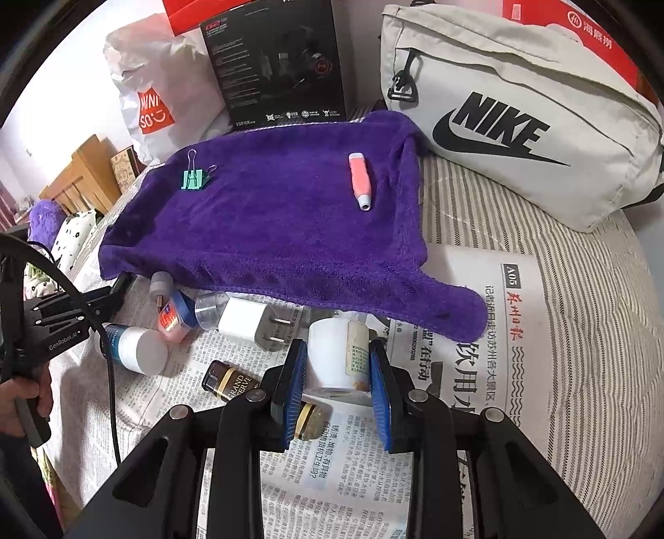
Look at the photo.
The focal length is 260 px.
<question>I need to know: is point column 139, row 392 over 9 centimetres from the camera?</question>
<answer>yes</answer>
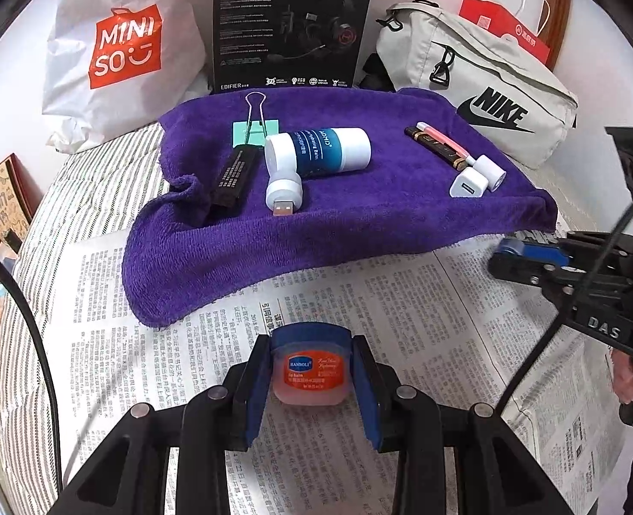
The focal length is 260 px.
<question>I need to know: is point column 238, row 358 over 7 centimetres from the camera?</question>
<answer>yes</answer>
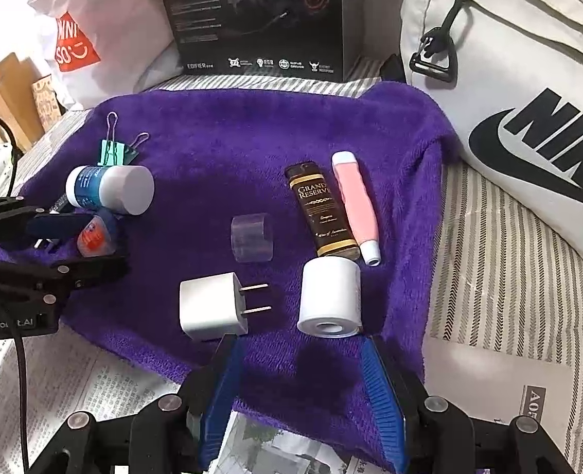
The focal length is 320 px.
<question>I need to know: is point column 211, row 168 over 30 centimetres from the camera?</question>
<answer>no</answer>
